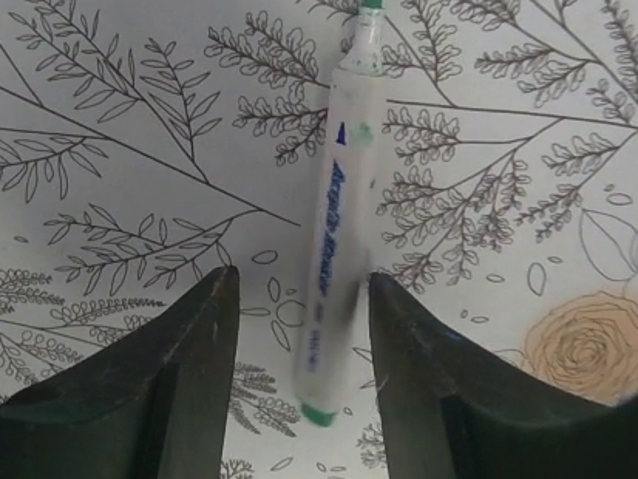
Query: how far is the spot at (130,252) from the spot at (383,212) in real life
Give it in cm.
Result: I get 6.3 cm.
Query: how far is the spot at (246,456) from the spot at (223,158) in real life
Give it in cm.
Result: I get 9.0 cm.
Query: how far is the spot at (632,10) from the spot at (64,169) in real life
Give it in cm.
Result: I get 13.4 cm.
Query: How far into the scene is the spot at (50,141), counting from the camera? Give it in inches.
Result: Its depth is about 5.3 in.
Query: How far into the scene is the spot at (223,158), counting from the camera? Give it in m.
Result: Estimated at 0.140 m.
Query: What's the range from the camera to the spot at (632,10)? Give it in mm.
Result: 133 mm, roughly.
